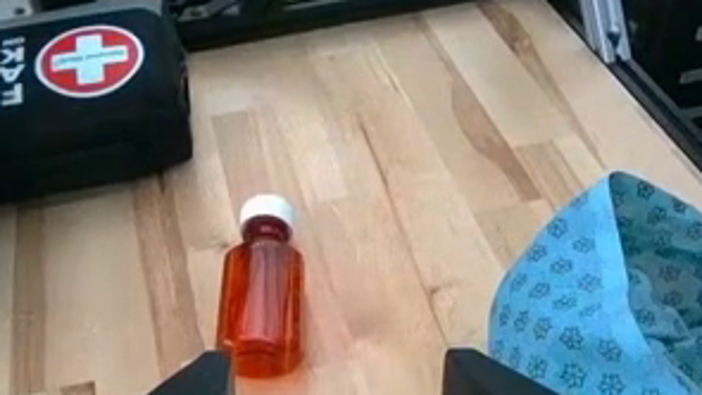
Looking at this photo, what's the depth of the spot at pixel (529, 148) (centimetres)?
49.1 cm.
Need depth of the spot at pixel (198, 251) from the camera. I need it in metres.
0.430 m.
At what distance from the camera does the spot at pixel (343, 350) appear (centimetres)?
38.1 cm.
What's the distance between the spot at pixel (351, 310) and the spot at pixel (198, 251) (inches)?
3.8 in.
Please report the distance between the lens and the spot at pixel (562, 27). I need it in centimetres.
59.1 cm.
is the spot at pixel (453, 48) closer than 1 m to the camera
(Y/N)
Y.
